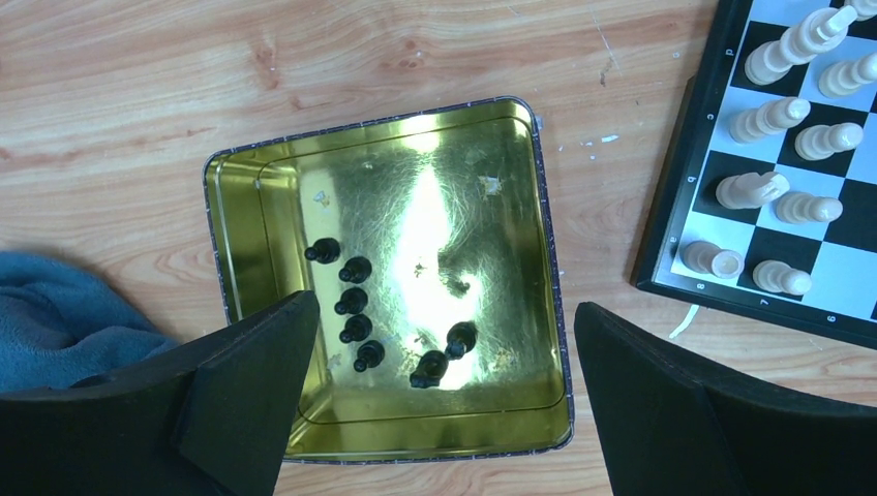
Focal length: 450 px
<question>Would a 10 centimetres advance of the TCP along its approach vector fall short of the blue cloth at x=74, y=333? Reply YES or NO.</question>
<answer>NO</answer>
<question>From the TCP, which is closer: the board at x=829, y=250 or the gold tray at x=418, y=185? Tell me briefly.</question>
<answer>It's the gold tray.</answer>
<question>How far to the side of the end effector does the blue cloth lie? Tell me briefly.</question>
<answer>It comes to 24.3 centimetres to the left.</answer>
